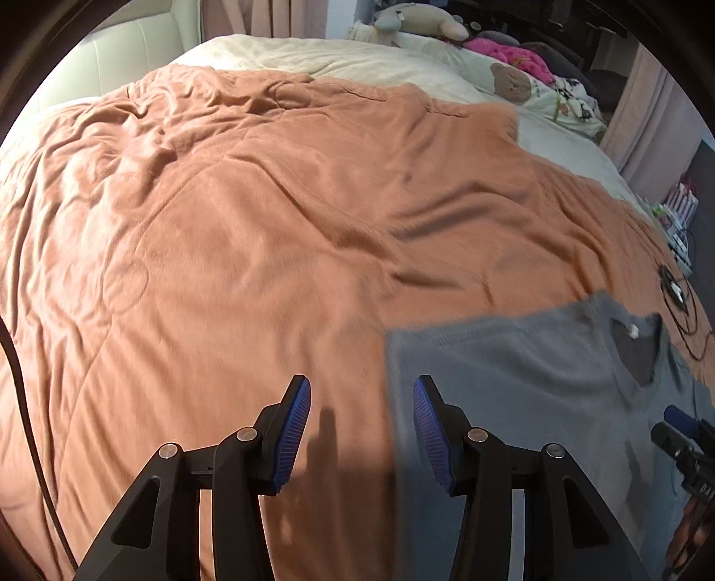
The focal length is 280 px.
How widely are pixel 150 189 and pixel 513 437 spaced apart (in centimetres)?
38.9

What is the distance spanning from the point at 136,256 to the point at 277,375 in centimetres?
16.6

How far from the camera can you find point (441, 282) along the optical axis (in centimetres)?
19.7

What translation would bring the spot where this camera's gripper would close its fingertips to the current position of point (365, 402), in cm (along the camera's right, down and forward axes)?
(0.4, 2.1, 2.8)

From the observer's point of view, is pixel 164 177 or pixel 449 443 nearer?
pixel 449 443

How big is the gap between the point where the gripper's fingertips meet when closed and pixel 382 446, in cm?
5.0

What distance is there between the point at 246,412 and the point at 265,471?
0.097 m

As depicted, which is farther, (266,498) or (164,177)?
(164,177)

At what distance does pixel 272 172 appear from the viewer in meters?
0.226

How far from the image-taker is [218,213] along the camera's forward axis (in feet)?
0.665

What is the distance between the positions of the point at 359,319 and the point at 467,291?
8.8 centimetres

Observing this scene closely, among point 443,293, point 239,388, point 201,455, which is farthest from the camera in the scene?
point 443,293

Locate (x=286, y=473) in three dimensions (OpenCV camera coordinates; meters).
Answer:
(-0.022, 0.048, 0.068)

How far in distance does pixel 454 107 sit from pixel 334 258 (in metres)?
0.394

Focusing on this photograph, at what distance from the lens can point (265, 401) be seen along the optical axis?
0.151m

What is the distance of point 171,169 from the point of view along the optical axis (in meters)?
0.235

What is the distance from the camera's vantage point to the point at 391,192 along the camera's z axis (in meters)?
0.218

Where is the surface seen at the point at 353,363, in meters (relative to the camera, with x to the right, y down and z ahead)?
(-0.004, 0.034, 0.168)

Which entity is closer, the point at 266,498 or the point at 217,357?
the point at 266,498

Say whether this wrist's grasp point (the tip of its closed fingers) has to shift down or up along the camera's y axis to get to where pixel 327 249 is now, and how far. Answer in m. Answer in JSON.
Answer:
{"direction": "up", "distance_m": 0.079}

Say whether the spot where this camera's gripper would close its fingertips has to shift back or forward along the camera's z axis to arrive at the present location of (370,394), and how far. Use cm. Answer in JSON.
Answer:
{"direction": "forward", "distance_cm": 3.0}

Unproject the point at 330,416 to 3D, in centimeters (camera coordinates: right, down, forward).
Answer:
(-1.7, 6.3, 15.2)

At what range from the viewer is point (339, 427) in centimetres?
14.9

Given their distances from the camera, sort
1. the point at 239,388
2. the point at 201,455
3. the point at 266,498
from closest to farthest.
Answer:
the point at 201,455, the point at 266,498, the point at 239,388

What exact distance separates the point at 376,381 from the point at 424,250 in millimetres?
105

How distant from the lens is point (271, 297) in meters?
0.179

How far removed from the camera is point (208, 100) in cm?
30.9
